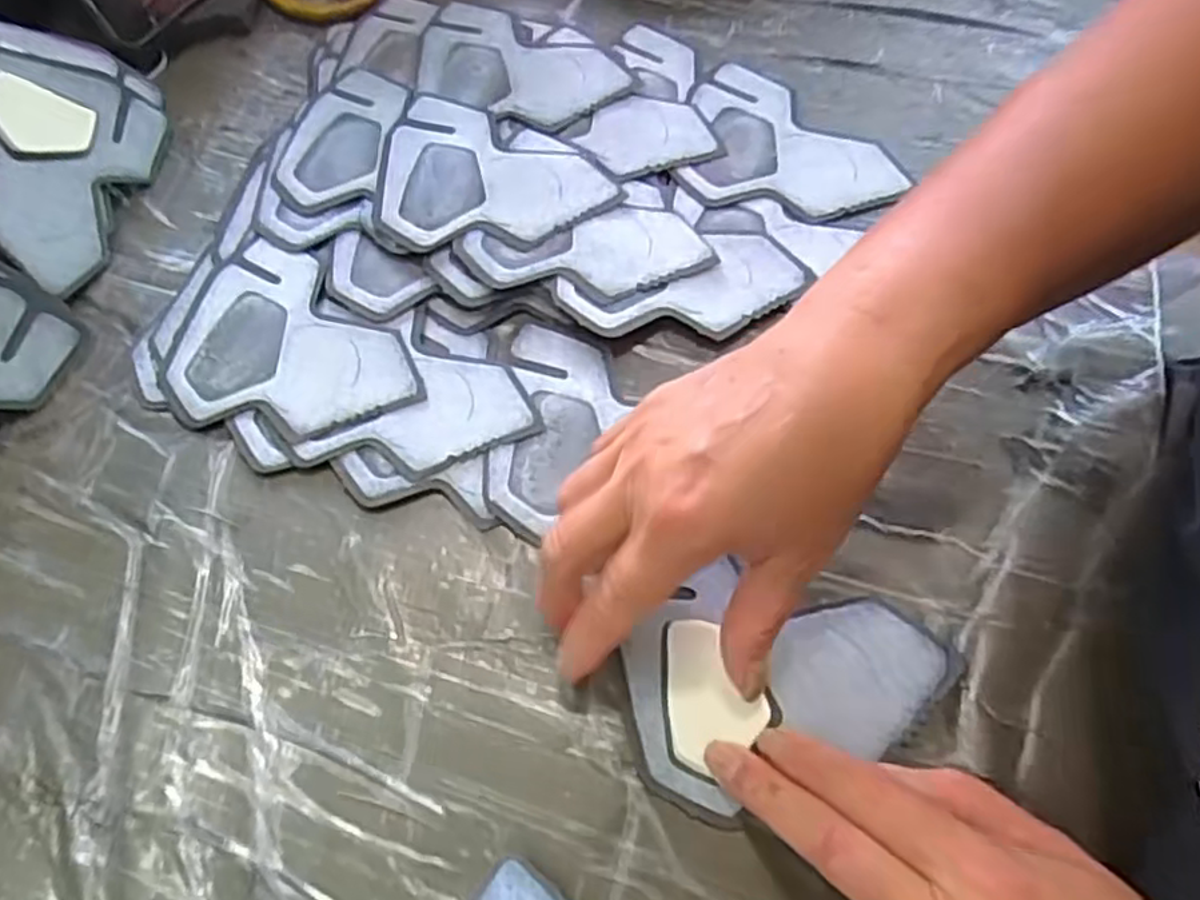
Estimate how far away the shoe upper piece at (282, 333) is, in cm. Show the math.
Endpoints: (163, 376), (417, 378)
Actual size ≈ 12.3 cm
Apparent size = √((417 - 163)² + (378 - 376)²) = 254 px
Focal length ≈ 820 px
Distance from the camera = focal length × actual size / apparent size = 820 × 12.3 / 254 = 39.7 cm
